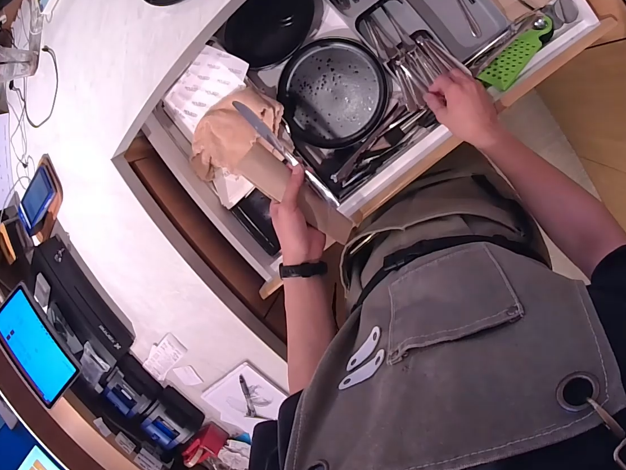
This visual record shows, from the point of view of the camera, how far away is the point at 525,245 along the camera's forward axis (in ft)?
1.200

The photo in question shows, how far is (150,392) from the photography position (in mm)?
758

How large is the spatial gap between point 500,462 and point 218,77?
75.2 cm

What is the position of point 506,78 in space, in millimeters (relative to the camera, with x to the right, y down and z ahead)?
(322, -273, 484)

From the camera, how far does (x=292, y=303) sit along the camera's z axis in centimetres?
47.9

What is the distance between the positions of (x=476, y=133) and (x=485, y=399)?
39.2cm

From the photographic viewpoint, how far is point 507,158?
0.411m

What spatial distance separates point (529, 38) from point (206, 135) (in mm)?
668

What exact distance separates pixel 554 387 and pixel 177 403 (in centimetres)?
87.3

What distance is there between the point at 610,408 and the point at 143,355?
0.902m

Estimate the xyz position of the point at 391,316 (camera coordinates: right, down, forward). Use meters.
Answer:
(0.074, 0.080, 0.324)

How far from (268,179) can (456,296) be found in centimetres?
31.9

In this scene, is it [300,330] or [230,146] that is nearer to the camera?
[300,330]

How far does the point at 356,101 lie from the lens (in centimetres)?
62.5

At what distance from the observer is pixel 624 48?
1.273 ft

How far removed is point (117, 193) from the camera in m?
0.613

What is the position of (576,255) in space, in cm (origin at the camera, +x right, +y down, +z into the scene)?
(30.4, 3.0, 31.9)

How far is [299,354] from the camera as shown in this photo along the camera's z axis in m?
0.464

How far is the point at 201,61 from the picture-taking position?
0.645 m
